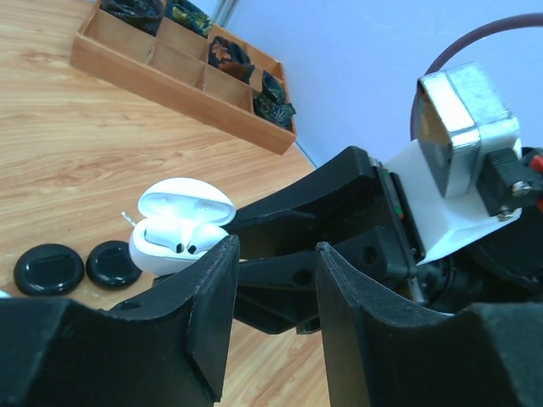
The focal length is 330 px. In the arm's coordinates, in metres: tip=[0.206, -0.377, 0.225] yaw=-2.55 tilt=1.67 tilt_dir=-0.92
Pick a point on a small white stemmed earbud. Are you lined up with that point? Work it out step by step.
Small white stemmed earbud: at (208, 235)
Going straight down, the gripper lands at: (254, 267)
Error right in the image ≈ -0.023 m
Error up in the image ≈ 0.014 m
Image right, in the arm's axes = (cos(yaw), sin(yaw)) = (cos(-2.55), sin(-2.55)) = (-0.830, -0.558)
Image up, in the arm's axes = (-sin(yaw), cos(yaw)) = (0.558, -0.830)
Move = error right × image right + error up × image up = -0.023 × (-0.830, -0.558) + 0.014 × (0.558, -0.830) = (0.027, 0.001) m
Target = tip + move = (0.206, -0.377) + (0.027, 0.001) = (0.233, -0.376) m
Distance to move = √(0.027² + 0.001²) = 0.027 m
Lined up (within 0.02 m)? 0.027 ≥ 0.02, so no
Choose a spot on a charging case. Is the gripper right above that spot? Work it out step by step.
Charging case: at (191, 203)
Going straight down, the gripper lands at: (254, 267)
Error right in the image ≈ -0.038 m
Error up in the image ≈ 0.021 m
Image right, in the arm's axes = (cos(yaw), sin(yaw)) = (cos(-2.55), sin(-2.55)) = (-0.830, -0.558)
Image up, in the arm's axes = (-sin(yaw), cos(yaw)) = (0.558, -0.830)
Move = error right × image right + error up × image up = -0.038 × (-0.830, -0.558) + 0.021 × (0.558, -0.830) = (0.043, 0.004) m
Target = tip + move = (0.206, -0.377) + (0.043, 0.004) = (0.249, -0.373) m
Distance to move = √(0.043² + 0.004²) = 0.043 m
Lined up (within 0.02 m)? 0.043 ≥ 0.02, so no
